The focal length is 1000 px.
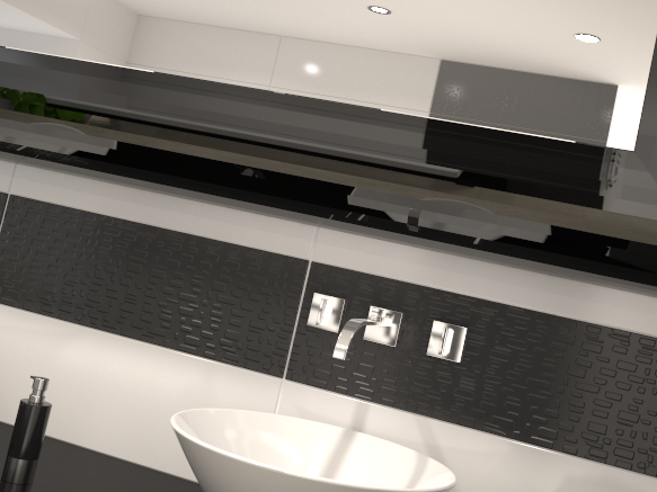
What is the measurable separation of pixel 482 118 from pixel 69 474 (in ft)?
3.83

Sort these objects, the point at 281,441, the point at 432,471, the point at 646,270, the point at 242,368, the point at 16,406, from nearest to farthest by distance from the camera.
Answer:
the point at 646,270, the point at 432,471, the point at 281,441, the point at 242,368, the point at 16,406

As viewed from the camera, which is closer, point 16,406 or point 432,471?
point 432,471

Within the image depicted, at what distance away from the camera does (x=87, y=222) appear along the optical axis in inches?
100

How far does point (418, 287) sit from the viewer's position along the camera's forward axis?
2.24 m

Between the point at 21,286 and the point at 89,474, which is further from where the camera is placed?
the point at 21,286

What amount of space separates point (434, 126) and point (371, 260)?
415 millimetres

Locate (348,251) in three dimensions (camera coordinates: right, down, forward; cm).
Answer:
(5, 1, 231)

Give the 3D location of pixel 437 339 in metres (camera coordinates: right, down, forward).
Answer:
(0.24, 0.20, 2.21)

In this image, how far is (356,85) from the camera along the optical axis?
6.74 feet

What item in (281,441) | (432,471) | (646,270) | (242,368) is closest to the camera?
(646,270)

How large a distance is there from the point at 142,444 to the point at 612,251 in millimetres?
1208

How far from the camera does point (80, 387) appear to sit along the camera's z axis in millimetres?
2510

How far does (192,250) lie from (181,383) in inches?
12.4

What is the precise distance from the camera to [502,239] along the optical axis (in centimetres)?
201

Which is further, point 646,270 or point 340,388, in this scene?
point 340,388

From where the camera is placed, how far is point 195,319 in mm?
2420

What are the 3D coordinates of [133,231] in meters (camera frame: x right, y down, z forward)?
(-0.48, -0.04, 2.50)

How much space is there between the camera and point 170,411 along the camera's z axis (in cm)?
242

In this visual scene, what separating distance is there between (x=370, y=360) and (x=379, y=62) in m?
0.67

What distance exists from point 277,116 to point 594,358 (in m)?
0.84

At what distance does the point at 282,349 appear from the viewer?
2.34 m

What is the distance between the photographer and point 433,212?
2.04 m
